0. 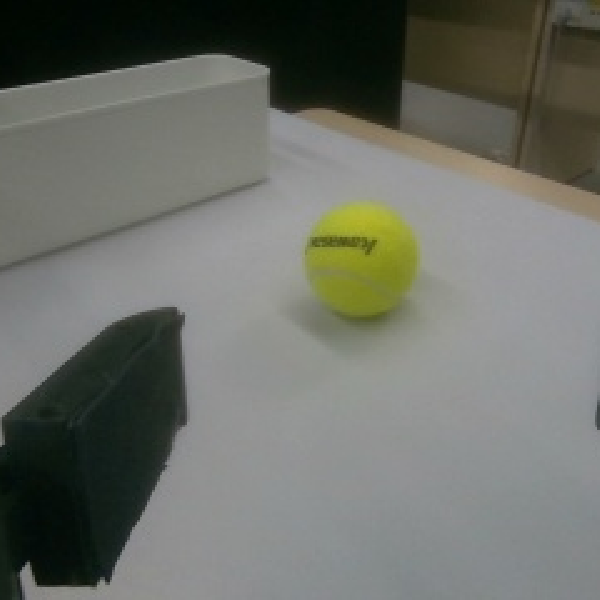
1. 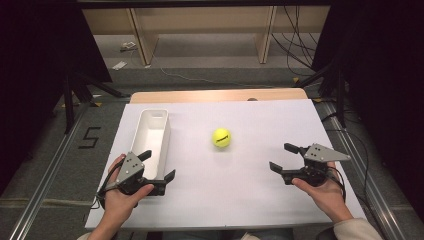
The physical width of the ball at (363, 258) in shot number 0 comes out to 6 cm.
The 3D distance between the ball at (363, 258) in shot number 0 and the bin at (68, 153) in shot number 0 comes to 23 cm.
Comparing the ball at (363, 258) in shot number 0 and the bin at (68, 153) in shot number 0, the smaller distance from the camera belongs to the ball.
